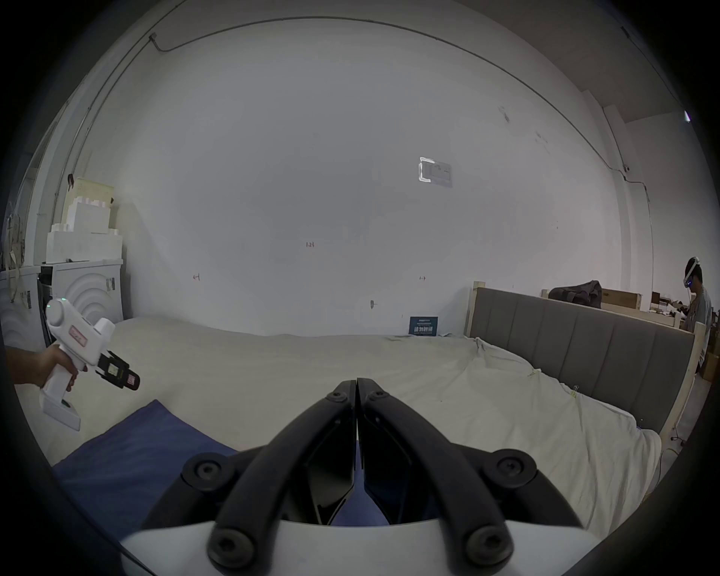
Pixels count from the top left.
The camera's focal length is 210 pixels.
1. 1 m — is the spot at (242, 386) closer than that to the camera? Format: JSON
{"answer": true}
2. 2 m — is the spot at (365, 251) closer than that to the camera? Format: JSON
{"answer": true}
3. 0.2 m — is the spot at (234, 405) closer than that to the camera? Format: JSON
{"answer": false}
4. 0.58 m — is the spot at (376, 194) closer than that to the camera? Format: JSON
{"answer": false}
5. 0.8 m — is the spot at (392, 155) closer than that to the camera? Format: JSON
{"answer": false}
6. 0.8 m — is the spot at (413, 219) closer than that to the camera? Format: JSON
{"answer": false}
